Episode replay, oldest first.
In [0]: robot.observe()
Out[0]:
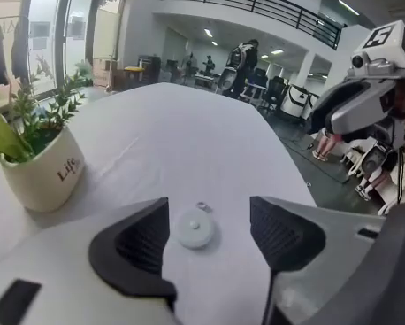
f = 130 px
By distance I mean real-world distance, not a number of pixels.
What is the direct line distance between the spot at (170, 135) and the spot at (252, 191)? About 0.22 m.
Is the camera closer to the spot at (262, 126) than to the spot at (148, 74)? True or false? True.
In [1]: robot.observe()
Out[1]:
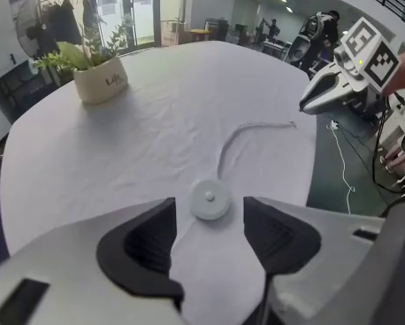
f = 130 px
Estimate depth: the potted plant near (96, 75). About 0.20 m.
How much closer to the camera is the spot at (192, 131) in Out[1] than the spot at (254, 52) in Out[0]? 1.62 m.
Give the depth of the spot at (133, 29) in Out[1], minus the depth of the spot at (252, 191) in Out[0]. 1.85 m.
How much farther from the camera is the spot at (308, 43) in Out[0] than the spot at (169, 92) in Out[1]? 2.23 m.
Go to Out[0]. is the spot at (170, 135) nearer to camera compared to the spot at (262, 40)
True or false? True.
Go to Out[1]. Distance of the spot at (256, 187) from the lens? About 0.18 m.
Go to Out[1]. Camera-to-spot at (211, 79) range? About 0.33 m.
